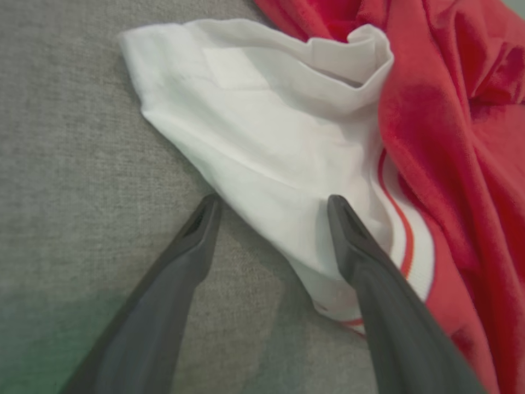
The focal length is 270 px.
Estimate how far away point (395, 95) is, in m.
0.103
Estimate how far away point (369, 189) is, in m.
0.115
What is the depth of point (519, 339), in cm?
10.6
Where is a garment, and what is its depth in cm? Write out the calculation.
Position in the image: (260, 100)
Endpoints: (250, 21), (310, 294)
Apparent size = √((310 - 250)² + (294 - 21)²) = 280 px
Actual size ≈ 11.1 cm
Distance = focal length × actual size / apparent size = 270 × 11.1 / 280 = 10.7 cm
